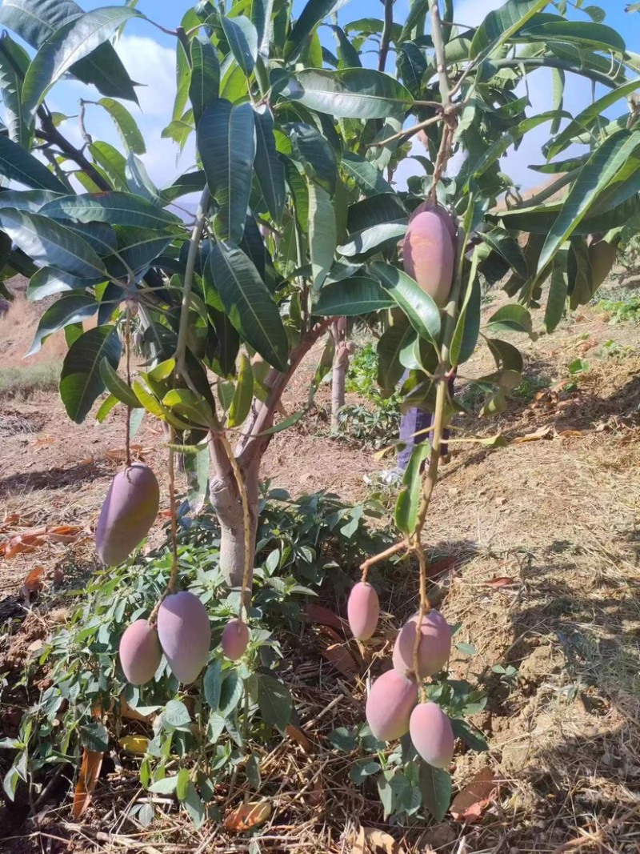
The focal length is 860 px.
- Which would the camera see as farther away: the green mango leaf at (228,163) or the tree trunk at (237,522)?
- Probably the tree trunk.
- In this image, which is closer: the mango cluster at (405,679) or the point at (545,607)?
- The mango cluster at (405,679) is closer.
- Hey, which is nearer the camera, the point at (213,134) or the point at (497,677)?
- The point at (213,134) is nearer the lens.
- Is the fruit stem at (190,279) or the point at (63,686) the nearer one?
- The nearer one is the fruit stem at (190,279).
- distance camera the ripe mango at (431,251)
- The camera is 96.0cm from the ripe mango at (431,251).
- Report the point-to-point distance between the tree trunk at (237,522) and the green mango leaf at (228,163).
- Around 88.5cm.
